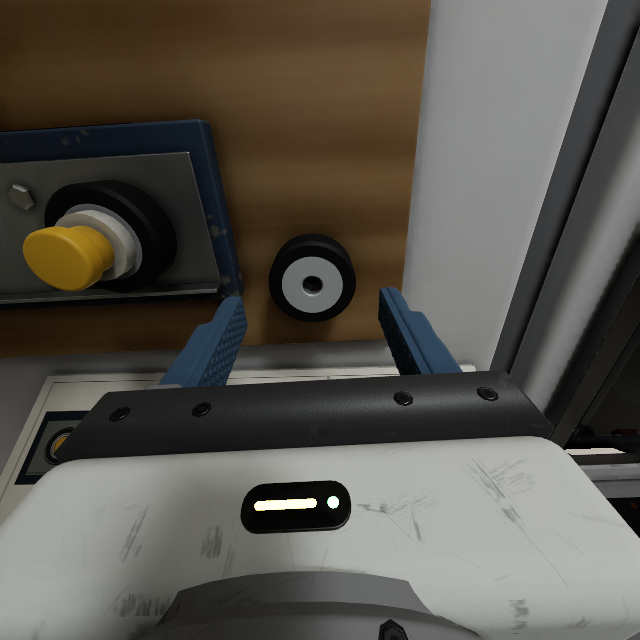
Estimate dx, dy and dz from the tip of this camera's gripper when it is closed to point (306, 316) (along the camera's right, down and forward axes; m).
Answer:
(-0.005, 0.005, 0.034)

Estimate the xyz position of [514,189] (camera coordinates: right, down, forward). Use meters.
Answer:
(0.139, -0.093, 0.202)

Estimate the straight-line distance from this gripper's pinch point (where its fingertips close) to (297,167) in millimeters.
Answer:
93

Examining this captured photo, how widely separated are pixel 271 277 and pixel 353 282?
5.3cm

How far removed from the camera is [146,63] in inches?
6.11

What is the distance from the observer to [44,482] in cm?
5.6

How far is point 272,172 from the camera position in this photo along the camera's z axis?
0.18 m

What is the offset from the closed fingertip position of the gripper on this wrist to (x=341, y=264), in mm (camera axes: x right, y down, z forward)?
(18, -28, 15)

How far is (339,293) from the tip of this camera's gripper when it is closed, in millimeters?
33

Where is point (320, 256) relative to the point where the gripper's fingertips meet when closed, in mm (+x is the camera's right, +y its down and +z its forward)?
(5, -32, 13)

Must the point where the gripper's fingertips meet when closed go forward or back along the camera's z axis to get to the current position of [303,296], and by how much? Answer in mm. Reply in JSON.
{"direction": "forward", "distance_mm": 27}

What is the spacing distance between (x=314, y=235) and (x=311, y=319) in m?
0.06

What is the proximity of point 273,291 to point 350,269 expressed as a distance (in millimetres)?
53

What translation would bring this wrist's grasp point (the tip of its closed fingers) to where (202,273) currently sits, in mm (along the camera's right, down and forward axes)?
(-77, -25, 34)

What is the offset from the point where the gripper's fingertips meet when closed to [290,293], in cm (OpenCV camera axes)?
(-1.5, -1.0, 2.5)

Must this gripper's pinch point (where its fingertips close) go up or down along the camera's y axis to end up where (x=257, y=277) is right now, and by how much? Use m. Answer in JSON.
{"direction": "up", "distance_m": 0.026}

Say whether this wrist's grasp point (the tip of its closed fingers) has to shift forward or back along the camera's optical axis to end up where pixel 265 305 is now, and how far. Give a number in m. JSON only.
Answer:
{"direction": "forward", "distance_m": 0.068}

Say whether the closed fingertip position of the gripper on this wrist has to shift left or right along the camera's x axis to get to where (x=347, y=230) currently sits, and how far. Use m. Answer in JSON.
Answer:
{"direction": "right", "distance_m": 0.024}

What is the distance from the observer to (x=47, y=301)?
0.21m

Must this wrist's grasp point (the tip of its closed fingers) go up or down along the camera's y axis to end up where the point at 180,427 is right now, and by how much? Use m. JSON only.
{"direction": "down", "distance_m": 0.033}
